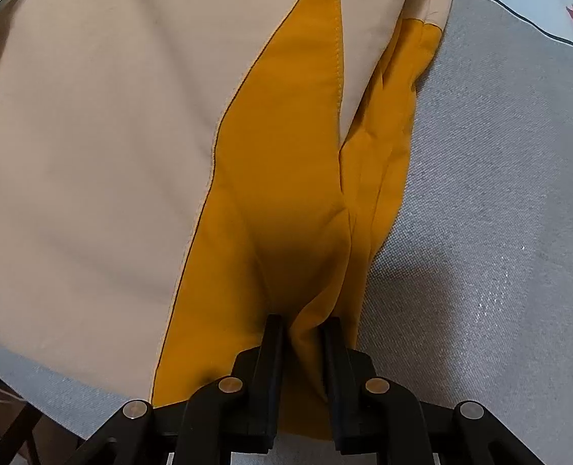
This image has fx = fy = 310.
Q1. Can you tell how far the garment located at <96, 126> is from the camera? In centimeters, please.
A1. 15.4 centimeters.

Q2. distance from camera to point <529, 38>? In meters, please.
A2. 0.155 meters.

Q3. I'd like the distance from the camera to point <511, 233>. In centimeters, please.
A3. 14.9 centimeters.

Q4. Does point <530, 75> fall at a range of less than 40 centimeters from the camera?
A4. Yep.

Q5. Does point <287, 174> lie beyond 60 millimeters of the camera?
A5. Yep.

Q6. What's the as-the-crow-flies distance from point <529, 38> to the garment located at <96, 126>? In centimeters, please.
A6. 31.7 centimeters.

